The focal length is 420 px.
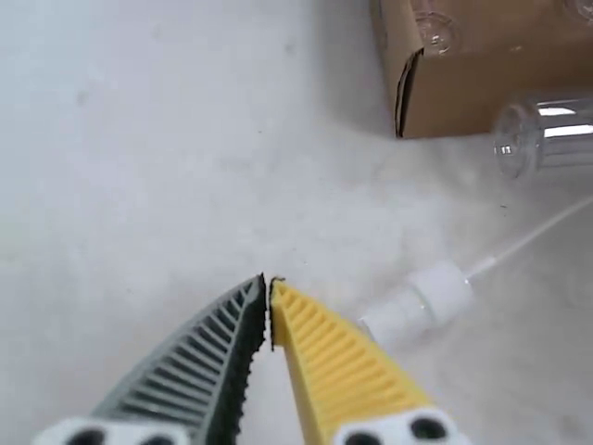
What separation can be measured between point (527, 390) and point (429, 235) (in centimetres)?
7.0

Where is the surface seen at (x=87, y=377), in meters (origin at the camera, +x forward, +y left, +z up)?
(0.178, 0.089, -0.065)

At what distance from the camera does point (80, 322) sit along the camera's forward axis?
0.627 feet

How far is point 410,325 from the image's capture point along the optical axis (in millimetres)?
165

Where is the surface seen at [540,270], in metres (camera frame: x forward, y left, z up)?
(0.174, -0.101, -0.019)

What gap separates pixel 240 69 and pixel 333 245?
136 millimetres

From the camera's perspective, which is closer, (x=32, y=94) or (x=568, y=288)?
(x=568, y=288)

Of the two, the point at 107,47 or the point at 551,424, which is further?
the point at 107,47

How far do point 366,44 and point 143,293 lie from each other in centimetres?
19.3

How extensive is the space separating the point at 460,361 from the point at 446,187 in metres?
0.080

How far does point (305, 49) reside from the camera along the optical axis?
0.262 m

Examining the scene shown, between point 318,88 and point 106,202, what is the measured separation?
134mm

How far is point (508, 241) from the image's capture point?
7.08 inches

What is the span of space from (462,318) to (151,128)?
0.194 metres

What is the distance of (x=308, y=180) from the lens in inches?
8.36

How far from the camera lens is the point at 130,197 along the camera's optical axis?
219mm

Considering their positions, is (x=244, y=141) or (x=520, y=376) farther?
(x=244, y=141)

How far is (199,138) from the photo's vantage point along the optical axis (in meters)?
0.237

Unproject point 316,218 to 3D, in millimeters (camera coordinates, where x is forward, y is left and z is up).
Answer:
(199, -9, 2)

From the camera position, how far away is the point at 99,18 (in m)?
0.309

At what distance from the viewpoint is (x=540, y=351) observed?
6.29 inches
